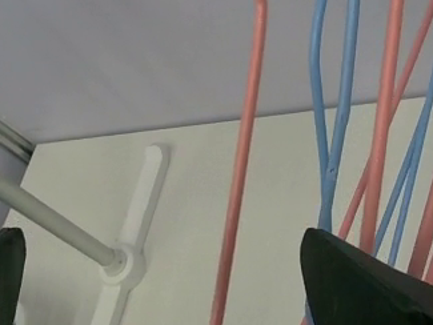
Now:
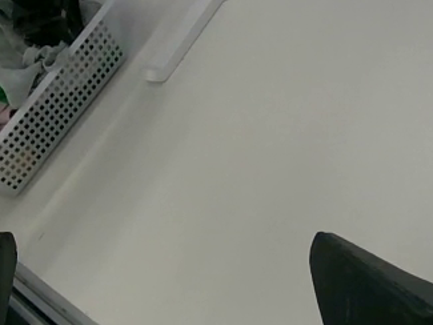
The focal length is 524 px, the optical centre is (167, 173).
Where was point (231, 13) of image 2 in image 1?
[141, 307]
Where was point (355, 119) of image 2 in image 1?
out of view
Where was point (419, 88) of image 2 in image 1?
out of view
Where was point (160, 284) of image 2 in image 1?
out of view
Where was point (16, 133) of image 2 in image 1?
out of view
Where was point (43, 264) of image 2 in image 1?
out of view
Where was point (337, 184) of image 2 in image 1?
out of view
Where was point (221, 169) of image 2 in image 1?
out of view
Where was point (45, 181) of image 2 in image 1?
out of view
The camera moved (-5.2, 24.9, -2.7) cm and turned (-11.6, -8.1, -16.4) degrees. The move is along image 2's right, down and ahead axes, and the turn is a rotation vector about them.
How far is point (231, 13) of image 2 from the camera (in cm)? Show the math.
Match in image 1: (141, 307)
Lens distortion: small
Corrected for the turn = (141, 307) rotated by (11.6, 8.1, 16.4) degrees = (193, 197)
Parallax in y = 197 - 13 = 184 px
Pixels from centre = 197 - 173 = 24 px
Depth = (focal length * move down - pixels from centre * move ahead) / parallax = (524 * 24.9 - 24 * (-2.7)) / 184 = (13047.6 - (-64.8)) / 184 = 13112.4 / 184 = 71.3 cm
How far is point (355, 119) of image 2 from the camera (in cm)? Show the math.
Match in image 1: out of view, so can't triangulate
Depth by eye ~ 52.9 cm
